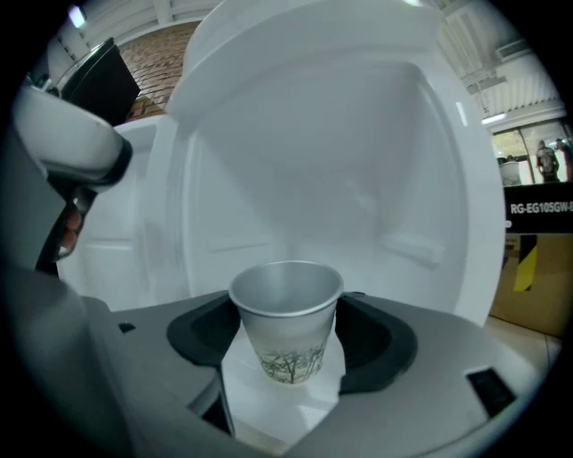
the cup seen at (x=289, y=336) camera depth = 6 centimetres
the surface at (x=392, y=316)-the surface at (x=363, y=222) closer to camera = The surface at (x=392, y=316)
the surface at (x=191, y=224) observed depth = 13 centimetres
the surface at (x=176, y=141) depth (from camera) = 12 centimetres
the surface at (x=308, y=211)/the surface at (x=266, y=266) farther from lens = The surface at (x=308, y=211)
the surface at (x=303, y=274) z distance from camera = 10 centimetres
